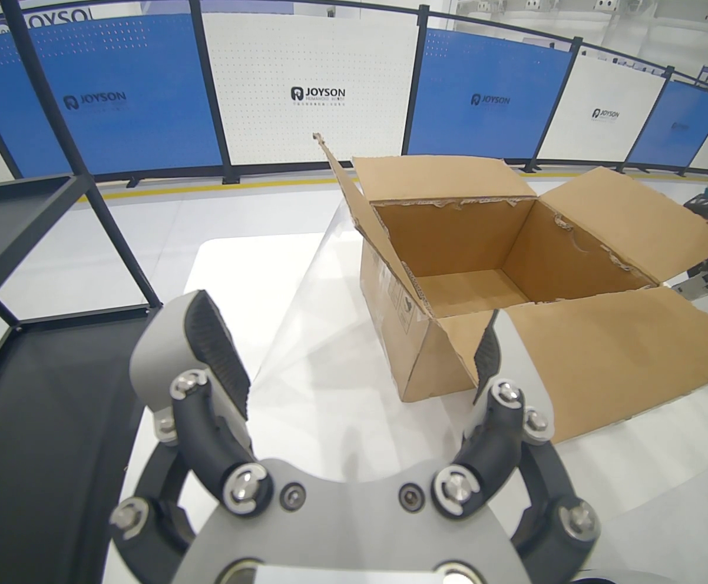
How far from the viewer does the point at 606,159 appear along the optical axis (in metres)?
3.183

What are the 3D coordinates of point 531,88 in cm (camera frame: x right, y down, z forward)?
(162.6, -187.9, 252.5)

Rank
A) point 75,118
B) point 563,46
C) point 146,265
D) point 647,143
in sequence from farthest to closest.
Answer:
point 647,143 → point 563,46 → point 75,118 → point 146,265

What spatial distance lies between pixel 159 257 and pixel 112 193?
1.135m

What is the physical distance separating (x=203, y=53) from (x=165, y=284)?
5.148 feet

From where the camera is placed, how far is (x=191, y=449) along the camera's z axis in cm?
6.7

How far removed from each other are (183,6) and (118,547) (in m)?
2.626

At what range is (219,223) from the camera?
74.98 inches

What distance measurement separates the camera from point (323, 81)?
6.852 ft

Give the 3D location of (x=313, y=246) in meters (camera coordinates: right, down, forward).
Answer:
(-0.085, -0.096, 0.605)

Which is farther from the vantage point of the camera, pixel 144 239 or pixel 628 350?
pixel 144 239

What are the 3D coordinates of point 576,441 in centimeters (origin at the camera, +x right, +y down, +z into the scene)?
(27.6, 18.6, 33.0)

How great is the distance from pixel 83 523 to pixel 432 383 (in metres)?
0.587

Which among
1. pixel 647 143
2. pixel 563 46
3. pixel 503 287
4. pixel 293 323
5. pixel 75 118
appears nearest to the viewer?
pixel 293 323

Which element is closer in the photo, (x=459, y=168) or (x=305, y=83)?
(x=459, y=168)

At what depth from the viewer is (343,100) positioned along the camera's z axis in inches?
87.03

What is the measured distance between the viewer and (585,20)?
286.1 centimetres

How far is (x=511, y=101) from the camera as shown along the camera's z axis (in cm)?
256.3

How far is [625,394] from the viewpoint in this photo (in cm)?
18.9

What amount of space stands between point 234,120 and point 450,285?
7.540 feet

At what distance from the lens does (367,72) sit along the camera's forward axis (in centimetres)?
213.5

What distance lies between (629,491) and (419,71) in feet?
9.141

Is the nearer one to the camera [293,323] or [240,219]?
[293,323]
